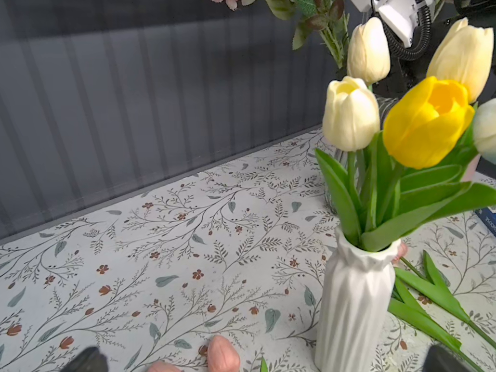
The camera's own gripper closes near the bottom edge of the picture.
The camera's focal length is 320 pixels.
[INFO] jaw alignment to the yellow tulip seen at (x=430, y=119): 74 mm right and 45 mm up
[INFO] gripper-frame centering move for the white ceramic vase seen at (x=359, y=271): 80 mm right and 96 mm down
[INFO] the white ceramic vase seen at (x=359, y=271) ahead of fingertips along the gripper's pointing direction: 142 mm
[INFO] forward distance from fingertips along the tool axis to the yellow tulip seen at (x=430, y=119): 76 mm
